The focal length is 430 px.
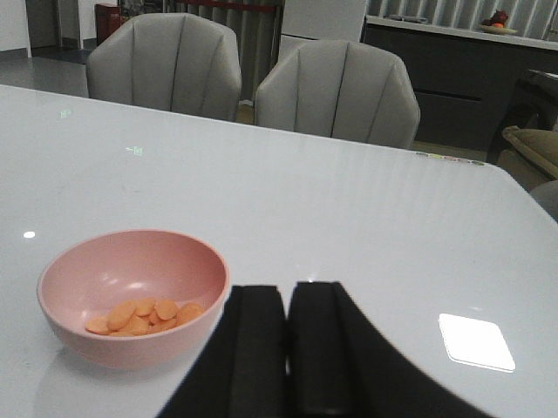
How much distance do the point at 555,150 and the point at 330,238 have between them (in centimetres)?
113.2

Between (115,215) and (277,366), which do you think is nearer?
(277,366)

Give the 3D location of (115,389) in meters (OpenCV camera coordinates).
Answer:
(-0.111, 0.132, 0.299)

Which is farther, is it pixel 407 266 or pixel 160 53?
pixel 160 53

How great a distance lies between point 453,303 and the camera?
1.434 ft

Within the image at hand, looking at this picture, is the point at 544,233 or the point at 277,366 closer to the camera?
the point at 277,366

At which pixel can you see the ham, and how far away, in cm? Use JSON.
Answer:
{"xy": [143, 315], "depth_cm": 34.8}

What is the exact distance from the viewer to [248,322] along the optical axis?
102 mm

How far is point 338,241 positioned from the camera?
0.522 metres

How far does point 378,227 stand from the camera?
0.568 meters

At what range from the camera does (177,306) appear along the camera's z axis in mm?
359

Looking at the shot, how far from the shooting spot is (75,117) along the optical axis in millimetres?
820

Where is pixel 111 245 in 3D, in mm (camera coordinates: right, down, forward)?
(-141, 39, 369)

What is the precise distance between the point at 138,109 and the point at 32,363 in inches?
27.24

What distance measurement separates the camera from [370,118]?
1.260 metres

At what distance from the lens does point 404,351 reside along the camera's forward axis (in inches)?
14.44

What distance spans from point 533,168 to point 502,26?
1.853 meters

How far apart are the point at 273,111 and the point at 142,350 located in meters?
1.028
